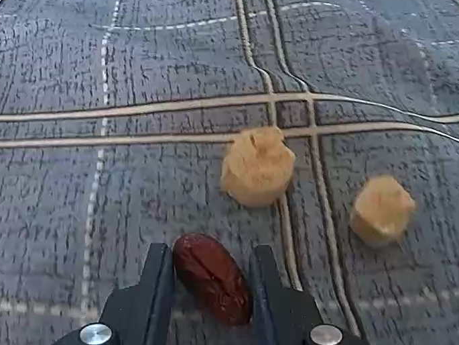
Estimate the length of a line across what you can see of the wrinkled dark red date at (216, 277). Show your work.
True span ≈ 1.6 cm
Endpoints: (194, 296), (235, 261)
Span in the image = √((235 − 194)² + (296 − 261)²) = 54 px
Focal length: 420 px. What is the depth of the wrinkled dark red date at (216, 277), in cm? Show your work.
Distance = focal length × true span / span in the image = 420 × 1.6 / 54 = 12.4 cm
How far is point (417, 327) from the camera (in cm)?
11.6
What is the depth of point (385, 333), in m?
0.115
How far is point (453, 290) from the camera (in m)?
0.123
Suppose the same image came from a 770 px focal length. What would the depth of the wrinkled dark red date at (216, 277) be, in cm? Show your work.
Distance = focal length × true span / span in the image = 770 × 1.6 / 54 = 22.8 cm
